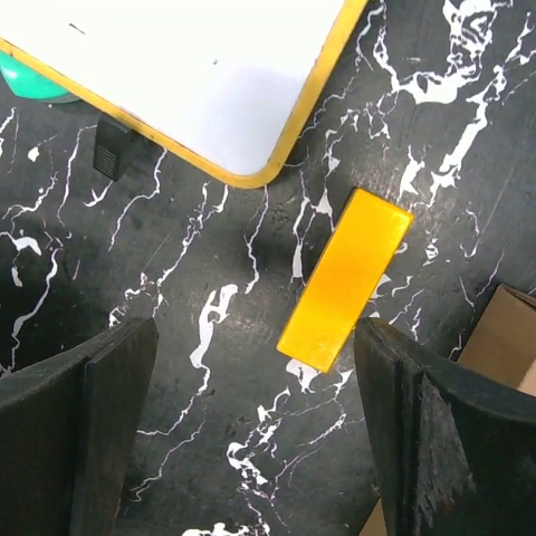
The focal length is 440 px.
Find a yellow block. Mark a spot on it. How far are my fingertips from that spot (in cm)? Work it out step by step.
Where the fingertips would meet: at (251, 321), depth ≈ 14.9 cm
Yellow block: at (372, 226), depth ≈ 19.9 cm
Ahead = object depth - fingertip depth = 19.9 - 14.9 = 5.0 cm
Right of the fingertips ≈ 5.2 cm
Down from the fingertips ≈ -3.8 cm
Total distance = √(ahead² + right² + down²) = √(5.0² + 5.2² + (-3.8)²) = 8.2 cm
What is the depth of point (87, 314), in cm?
24.1
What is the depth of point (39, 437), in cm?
7.5
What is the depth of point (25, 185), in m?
0.227
